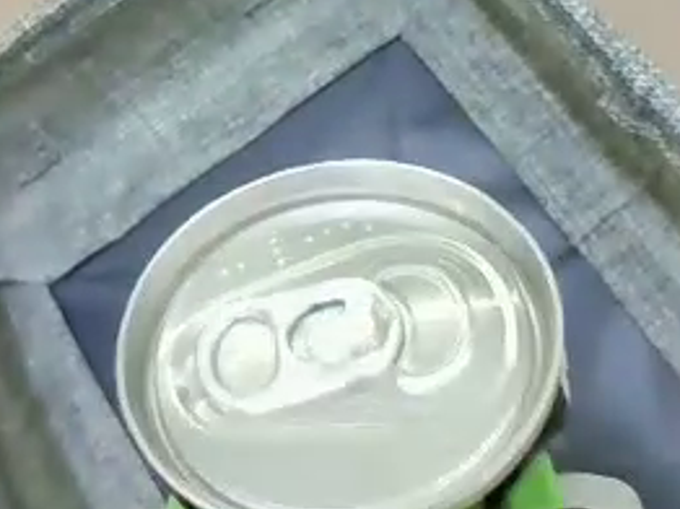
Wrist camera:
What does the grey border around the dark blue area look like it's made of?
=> It looks like a woven fabric.
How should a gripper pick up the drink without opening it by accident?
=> Grip it gently around the sides and avoid pulling on the tab.
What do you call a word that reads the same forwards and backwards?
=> It is called a palindrome.
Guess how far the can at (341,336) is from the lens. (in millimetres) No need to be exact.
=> The camera is 118 mm from the can at (341,336).
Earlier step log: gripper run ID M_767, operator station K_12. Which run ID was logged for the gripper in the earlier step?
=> M_767
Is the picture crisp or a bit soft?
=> A bit soft and blurry.
